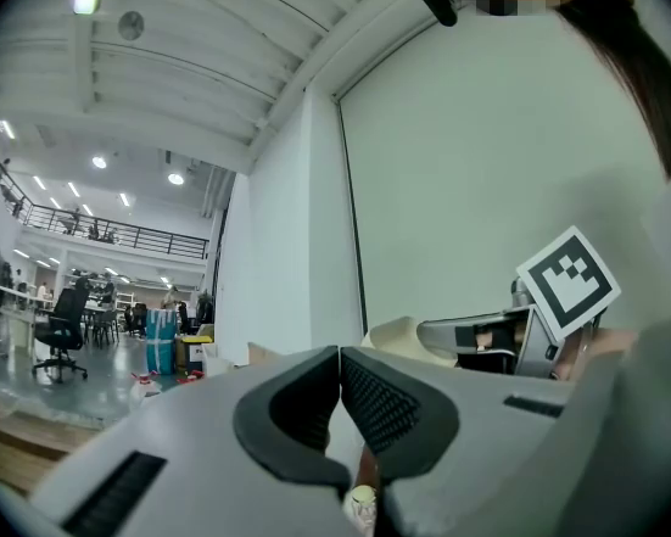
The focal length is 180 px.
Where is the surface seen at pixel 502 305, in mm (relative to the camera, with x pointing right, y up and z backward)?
(425, -100, -369)

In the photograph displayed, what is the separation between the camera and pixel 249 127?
146.2 cm

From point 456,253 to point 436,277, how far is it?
90 mm

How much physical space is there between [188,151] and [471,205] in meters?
2.28

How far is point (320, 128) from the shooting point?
0.83 metres

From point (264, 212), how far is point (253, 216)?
275 mm

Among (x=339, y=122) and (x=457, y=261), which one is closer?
(x=457, y=261)

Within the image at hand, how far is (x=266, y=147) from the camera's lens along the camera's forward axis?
5.179ft

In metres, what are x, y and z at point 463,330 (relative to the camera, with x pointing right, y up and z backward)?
(0.122, -0.061, -0.151)

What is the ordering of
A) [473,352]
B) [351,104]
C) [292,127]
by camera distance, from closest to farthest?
[473,352] < [351,104] < [292,127]

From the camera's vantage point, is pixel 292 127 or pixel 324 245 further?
pixel 292 127

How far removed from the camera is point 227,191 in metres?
5.13

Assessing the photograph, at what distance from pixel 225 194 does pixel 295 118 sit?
17.762ft

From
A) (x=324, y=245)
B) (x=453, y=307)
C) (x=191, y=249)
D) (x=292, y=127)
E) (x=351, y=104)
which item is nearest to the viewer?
(x=453, y=307)

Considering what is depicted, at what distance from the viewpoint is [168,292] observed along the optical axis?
4.81 metres

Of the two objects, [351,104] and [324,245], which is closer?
[324,245]

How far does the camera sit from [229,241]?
6.949 ft

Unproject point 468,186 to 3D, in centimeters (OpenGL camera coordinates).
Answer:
(41.2, 24.9, -46.1)

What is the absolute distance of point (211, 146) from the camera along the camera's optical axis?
143.1 centimetres

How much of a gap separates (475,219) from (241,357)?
1.57 metres

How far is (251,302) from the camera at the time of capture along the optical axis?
1147mm

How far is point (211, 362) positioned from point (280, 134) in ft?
6.87

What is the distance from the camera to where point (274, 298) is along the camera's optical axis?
87.2 centimetres
